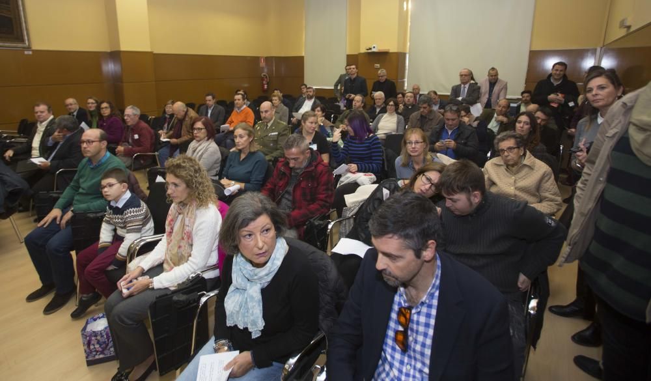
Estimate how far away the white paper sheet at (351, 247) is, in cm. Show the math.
Edges: (331, 251), (370, 247)
Actual size ~ 24.7 cm
Apparent size = sqrt((370 - 331)**2 + (251 - 247)**2) = 39 px
Focal length ~ 400 px
Distance = focal length * actual size / apparent size = 400 * 24.7 / 39 = 253.3 cm
